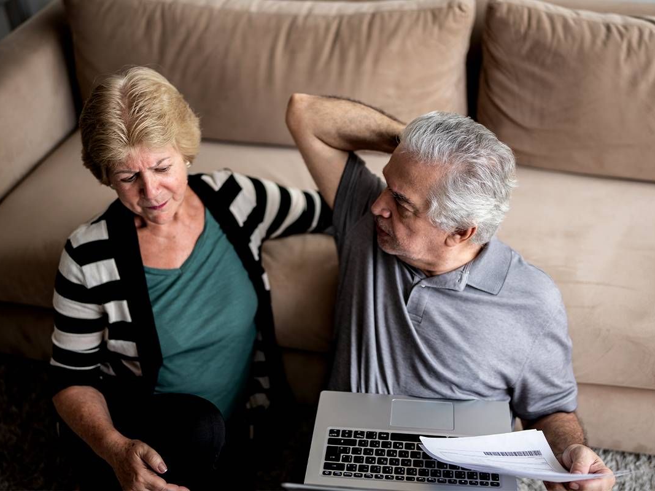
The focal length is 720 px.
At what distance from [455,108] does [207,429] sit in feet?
3.70

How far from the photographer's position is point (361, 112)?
5.25 feet

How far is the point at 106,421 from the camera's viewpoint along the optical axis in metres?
1.44

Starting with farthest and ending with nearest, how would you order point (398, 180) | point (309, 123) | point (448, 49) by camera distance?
point (448, 49) → point (309, 123) → point (398, 180)

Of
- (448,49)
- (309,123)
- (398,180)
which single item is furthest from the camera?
(448,49)

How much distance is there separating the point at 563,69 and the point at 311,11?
0.71 m

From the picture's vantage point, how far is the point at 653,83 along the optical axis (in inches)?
72.1

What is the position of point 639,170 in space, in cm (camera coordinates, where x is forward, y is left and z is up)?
(192, -84, 20)

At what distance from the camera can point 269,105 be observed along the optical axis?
6.66 ft

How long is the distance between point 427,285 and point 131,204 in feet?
1.97

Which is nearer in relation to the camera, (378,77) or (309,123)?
(309,123)

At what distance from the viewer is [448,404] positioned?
1385 millimetres

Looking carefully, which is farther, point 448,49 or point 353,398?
point 448,49

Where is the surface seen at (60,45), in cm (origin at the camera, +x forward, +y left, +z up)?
(225, 83, 62)

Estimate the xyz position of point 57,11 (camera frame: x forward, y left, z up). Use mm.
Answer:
(2315, 864, 749)

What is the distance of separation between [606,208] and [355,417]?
37.0 inches

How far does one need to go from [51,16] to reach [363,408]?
1.67 meters

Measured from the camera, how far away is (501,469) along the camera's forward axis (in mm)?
1090

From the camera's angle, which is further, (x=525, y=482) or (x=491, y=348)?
(x=525, y=482)

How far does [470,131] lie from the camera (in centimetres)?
129

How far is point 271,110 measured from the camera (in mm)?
2034

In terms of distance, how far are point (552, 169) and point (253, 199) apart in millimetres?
892

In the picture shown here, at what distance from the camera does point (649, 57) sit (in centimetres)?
183
